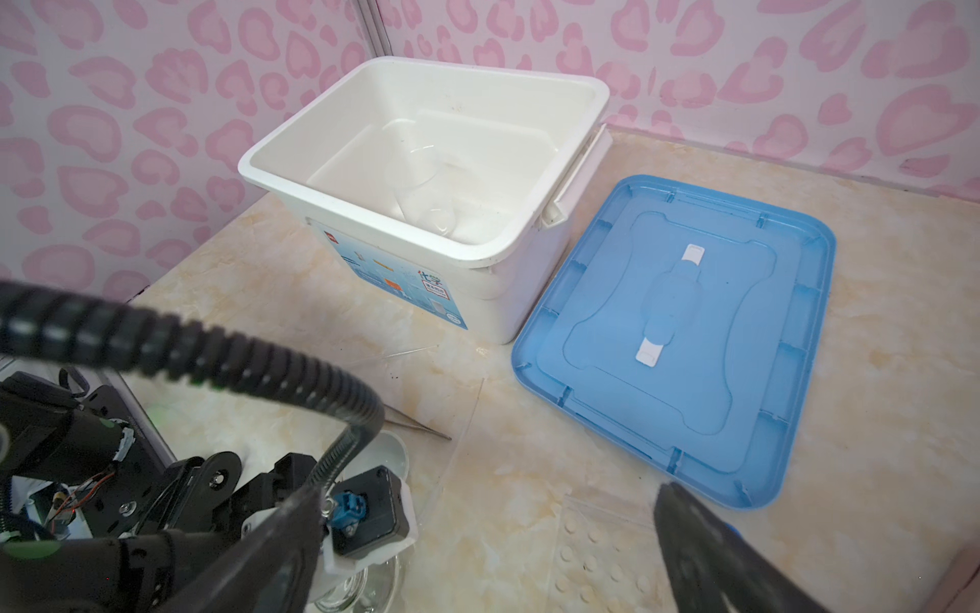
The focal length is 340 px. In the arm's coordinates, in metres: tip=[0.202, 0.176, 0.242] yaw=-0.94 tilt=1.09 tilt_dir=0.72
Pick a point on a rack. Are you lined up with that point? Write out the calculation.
Rack: pixel (598, 547)
Where the gripper would land, going straight down: (534, 547)
Offset right in the picture ≈ 0.051 m
Offset up in the picture ≈ -0.001 m
Picture right, in the arm's axes = (cos(yaw), sin(yaw)) = (cos(-0.94), sin(-0.94)) = (0.590, -0.808)
Picture up, in the arm's axes = (-sin(yaw), cos(yaw)) = (0.808, 0.590)
Move = offset right × picture right + offset up × picture up = 0.051 × (0.590, -0.808) + (-0.001) × (0.808, 0.590) = (0.029, -0.042) m
New position = tip + move = (0.202, 0.176) + (0.029, -0.042) = (0.231, 0.134) m
Length of the move = √(0.029² + (-0.042)²) = 0.051 m
Lined up (within 0.02 m)? 0.051 ≥ 0.02, so no
